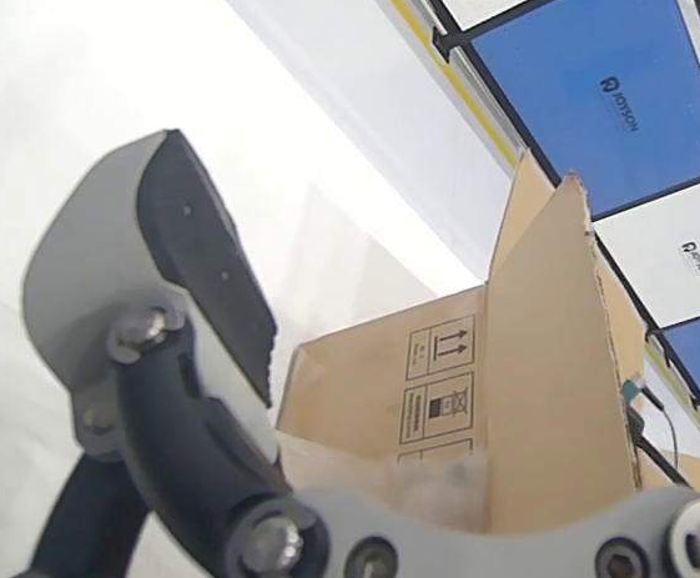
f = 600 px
- what depth is point (654, 190) at
- 3.09 m
- Find the distance between point (668, 382) and the camera.
- 4.44 m
- For this photo, is point (401, 297) or point (372, 76) closer to the camera?
- point (401, 297)
- Which one is more distant from the lens: point (413, 86) or point (287, 1)?
- point (413, 86)
- Distance of point (452, 179) from the lens?
- 2.31 m
- How far is point (372, 76) away from point (654, 190)?
- 1.98 m
